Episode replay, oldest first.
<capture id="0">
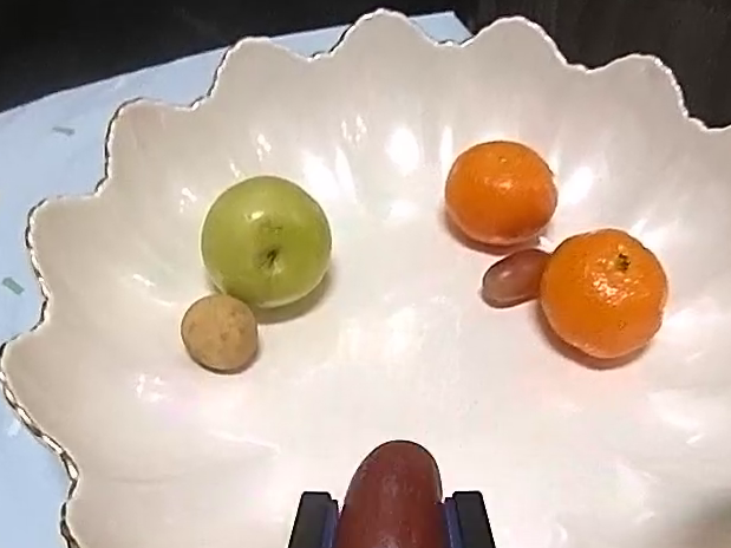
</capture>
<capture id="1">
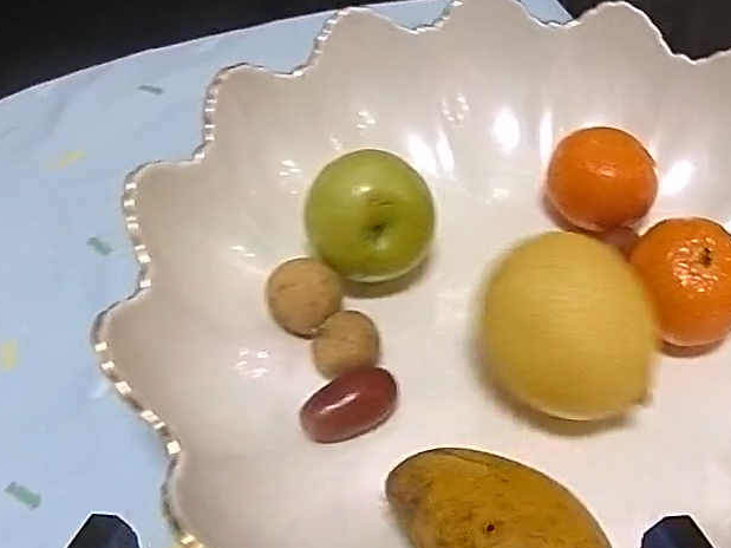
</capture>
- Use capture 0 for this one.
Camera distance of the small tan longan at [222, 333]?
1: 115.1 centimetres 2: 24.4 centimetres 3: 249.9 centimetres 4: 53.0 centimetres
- 2
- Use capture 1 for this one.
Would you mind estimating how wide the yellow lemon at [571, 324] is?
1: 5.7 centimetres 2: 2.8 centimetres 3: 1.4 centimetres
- 1
